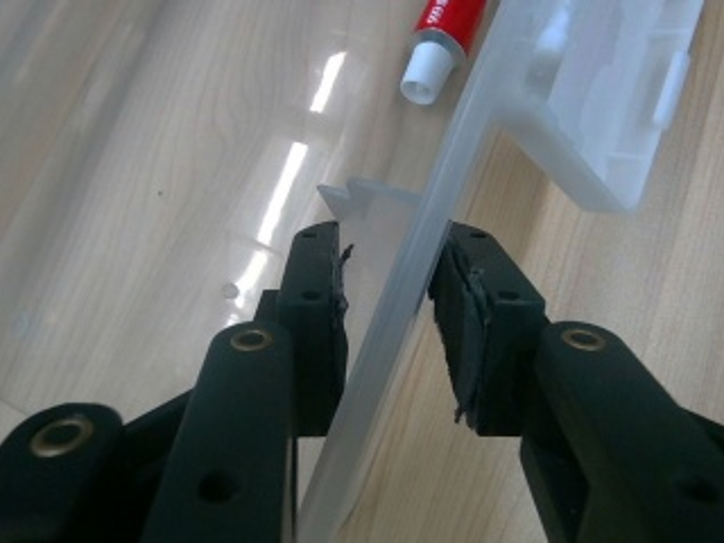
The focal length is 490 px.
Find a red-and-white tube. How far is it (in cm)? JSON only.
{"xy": [440, 50], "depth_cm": 16.8}
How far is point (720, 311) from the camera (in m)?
0.153
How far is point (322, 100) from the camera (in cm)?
19.3
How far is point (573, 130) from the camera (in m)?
0.097
